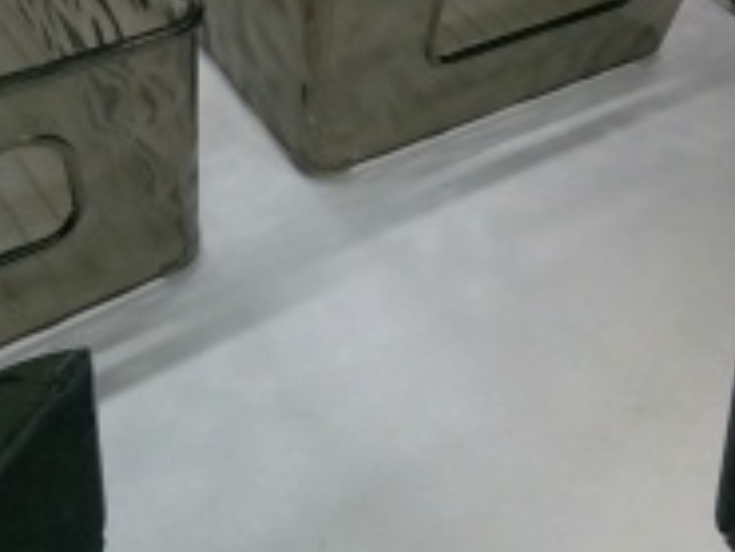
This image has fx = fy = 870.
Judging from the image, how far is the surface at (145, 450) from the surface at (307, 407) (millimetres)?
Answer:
approx. 40 millimetres
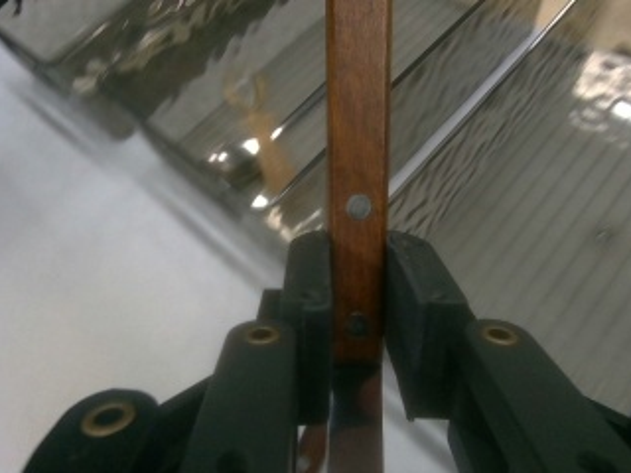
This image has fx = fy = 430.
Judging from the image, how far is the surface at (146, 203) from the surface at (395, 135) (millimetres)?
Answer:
approx. 178 millimetres
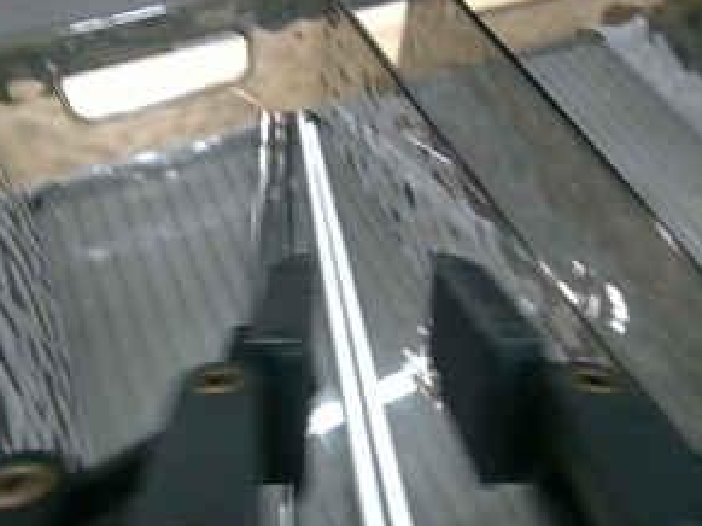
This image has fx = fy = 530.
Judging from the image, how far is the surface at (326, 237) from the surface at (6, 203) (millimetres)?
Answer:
approx. 131 millimetres
